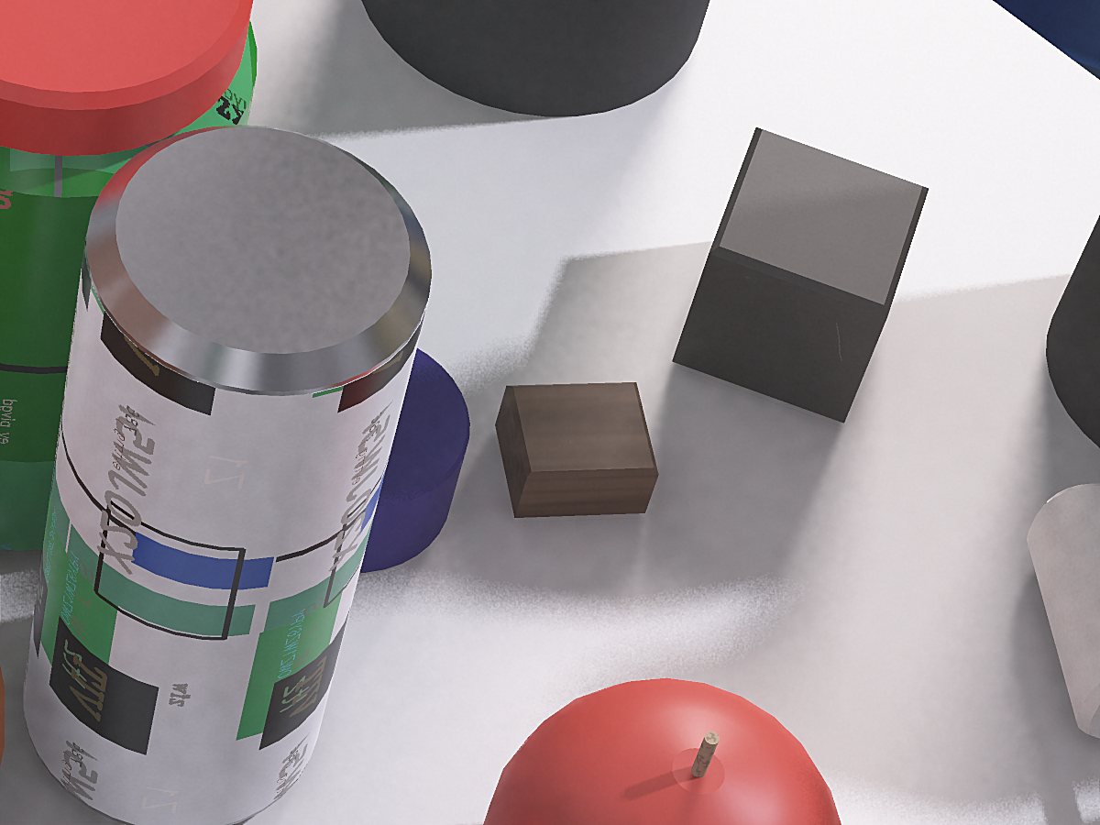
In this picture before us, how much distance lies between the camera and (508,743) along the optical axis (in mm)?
676

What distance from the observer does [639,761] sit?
610 mm

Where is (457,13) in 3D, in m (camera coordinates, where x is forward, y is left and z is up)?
(0.756, 0.019, 0.082)

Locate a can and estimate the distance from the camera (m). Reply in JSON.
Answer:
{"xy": [217, 468], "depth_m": 0.564}

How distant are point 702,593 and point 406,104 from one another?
0.429ft

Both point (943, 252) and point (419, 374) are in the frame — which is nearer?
point (419, 374)

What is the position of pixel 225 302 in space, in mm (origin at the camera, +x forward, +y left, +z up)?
(553, 49, 16)

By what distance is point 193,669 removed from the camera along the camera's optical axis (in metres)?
0.606

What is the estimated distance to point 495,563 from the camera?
2.297 ft

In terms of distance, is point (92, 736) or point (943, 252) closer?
point (92, 736)

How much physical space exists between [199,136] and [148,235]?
2.2 cm

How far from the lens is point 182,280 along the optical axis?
1.817ft

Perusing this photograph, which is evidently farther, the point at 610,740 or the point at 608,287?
the point at 608,287

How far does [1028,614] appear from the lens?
0.717 m

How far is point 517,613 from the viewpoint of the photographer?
27.32 inches

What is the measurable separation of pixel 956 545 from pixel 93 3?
0.219 metres

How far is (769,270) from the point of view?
2.331 ft

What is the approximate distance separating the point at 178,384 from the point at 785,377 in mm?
206
